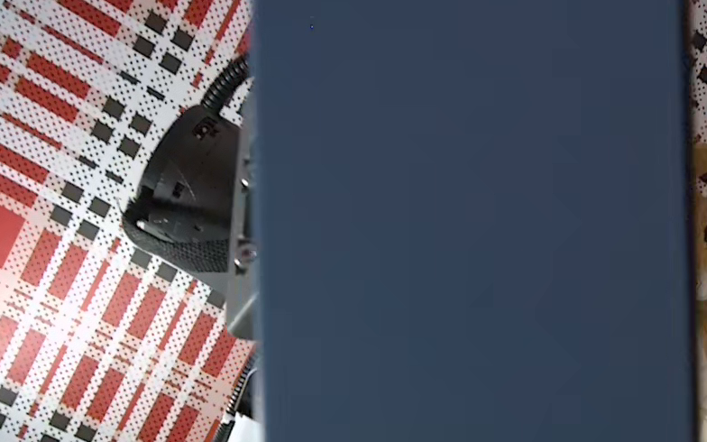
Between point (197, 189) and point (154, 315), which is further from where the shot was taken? point (154, 315)
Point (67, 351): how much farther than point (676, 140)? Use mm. 813 millimetres
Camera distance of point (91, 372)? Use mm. 876 millimetres
